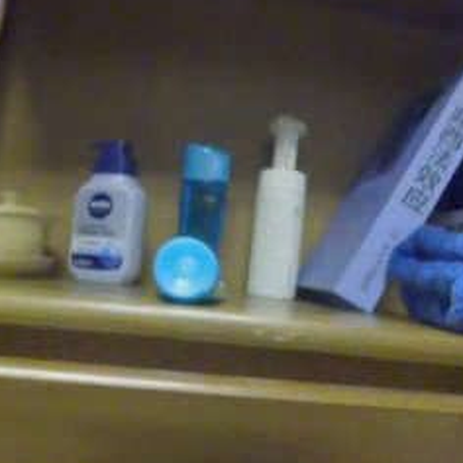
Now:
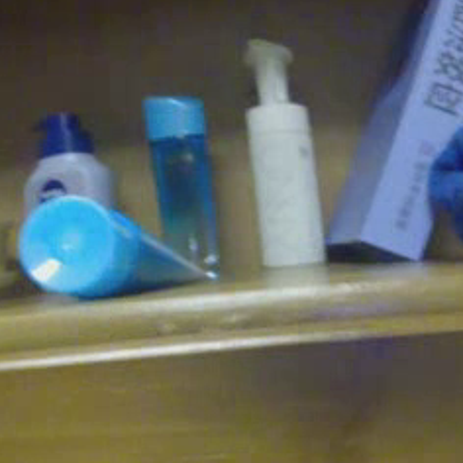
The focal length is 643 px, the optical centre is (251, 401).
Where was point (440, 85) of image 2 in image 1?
[415, 189]
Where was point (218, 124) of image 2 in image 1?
[237, 176]
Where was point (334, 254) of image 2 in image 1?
[302, 294]
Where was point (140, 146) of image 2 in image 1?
[173, 179]
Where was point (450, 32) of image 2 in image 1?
[434, 149]
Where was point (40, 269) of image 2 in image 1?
[163, 281]
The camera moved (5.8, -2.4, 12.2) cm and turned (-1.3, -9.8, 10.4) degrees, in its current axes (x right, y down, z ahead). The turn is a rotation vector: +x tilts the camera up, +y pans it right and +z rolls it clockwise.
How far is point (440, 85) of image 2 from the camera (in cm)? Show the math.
Match in image 1: (415, 189)
Lens distortion: too large to triangulate
Depth: about 29.0 cm
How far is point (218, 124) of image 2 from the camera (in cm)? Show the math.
Match in image 1: (237, 176)
Lens distortion: too large to triangulate
Depth: about 45.6 cm
